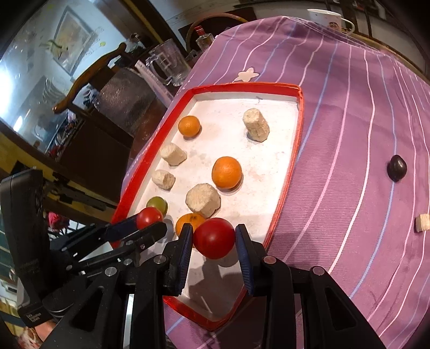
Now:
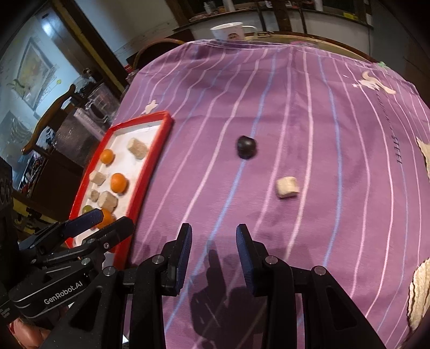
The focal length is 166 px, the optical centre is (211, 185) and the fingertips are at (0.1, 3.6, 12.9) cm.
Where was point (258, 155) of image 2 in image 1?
[402, 180]
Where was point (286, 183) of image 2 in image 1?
[427, 221]
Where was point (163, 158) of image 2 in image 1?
[301, 151]
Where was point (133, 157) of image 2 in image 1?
[244, 137]
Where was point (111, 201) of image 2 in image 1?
[216, 202]
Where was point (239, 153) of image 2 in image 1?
[389, 172]
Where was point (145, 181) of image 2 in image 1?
[290, 180]
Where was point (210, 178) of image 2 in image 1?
[368, 196]
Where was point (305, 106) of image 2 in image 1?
[421, 135]
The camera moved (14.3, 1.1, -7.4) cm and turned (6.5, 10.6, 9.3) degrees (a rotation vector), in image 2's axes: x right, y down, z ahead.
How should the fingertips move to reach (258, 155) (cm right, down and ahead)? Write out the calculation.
In image 1: (402, 180)
Lens distortion: too large to triangulate
Depth: about 20.7 cm
Right of the camera: about 6.2 cm
Down from the camera: about -3.9 cm
Offset = (right, down, depth) - fingertips = (6.2, -3.9, 20.7) - (0.1, 3.6, 12.9) = (6.1, -7.5, 7.8) cm
Between the fingers? no
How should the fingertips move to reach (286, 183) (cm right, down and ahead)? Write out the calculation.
In image 1: (427, 221)
Lens distortion: too large to triangulate
Depth: about 15.9 cm
Right of the camera: about 7.7 cm
Down from the camera: about -0.2 cm
Offset = (right, down, depth) - fingertips = (7.7, -0.2, 15.9) - (0.1, 3.6, 12.9) = (7.6, -3.8, 3.0) cm
Between the fingers? no
